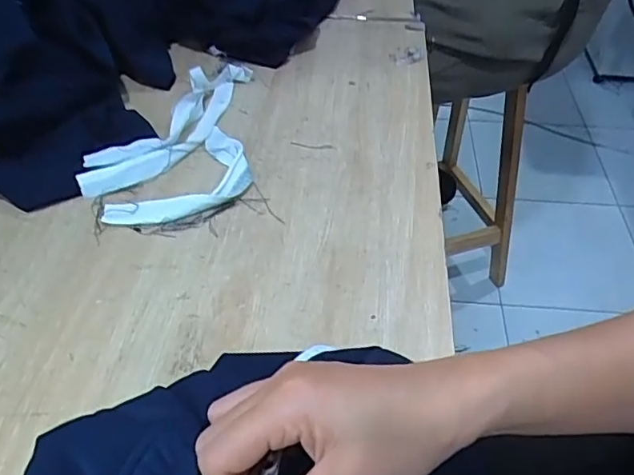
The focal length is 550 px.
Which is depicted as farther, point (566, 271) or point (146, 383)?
point (566, 271)

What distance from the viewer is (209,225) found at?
48.7cm

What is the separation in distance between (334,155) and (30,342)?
1.028 feet

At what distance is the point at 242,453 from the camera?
0.236 m

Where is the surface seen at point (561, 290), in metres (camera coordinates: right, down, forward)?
(0.623, 0.136, 1.414)

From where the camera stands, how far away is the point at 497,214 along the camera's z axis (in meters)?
1.259

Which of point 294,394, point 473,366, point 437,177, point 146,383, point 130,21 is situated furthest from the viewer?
point 130,21

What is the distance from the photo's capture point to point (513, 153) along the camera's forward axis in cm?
111.4

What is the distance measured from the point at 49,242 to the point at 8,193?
0.230 feet

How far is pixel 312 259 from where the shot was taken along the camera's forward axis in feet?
1.517

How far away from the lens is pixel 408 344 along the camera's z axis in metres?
0.417

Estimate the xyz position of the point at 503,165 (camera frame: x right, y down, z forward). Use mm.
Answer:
(394, -152, 1175)

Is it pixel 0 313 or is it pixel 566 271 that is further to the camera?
pixel 566 271

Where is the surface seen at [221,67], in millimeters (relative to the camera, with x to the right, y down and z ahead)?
(-110, -196, 639)

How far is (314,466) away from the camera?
24.5cm

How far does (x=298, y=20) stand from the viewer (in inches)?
26.39

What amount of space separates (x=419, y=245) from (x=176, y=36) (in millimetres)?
415

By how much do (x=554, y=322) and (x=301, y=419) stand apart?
1.308m

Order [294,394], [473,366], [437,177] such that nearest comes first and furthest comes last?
[294,394] < [473,366] < [437,177]

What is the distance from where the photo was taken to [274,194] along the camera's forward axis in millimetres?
514

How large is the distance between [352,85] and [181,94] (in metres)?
0.193

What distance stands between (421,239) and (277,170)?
0.155 m

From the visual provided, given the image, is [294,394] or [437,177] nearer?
[294,394]
